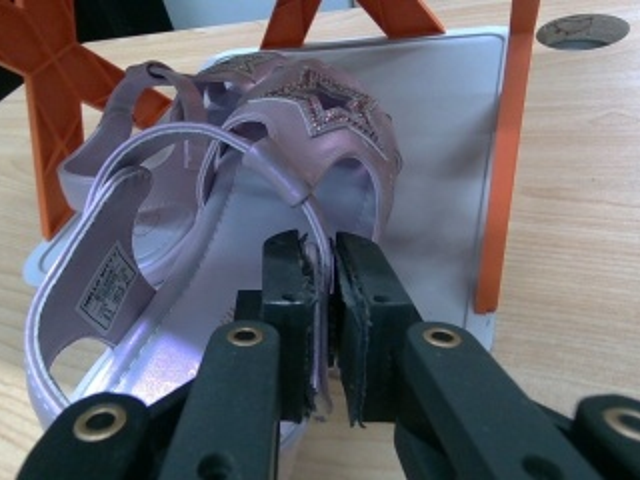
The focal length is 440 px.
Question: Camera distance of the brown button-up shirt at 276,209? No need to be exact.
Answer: Not in frame.

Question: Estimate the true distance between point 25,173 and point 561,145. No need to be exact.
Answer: 0.37 m.

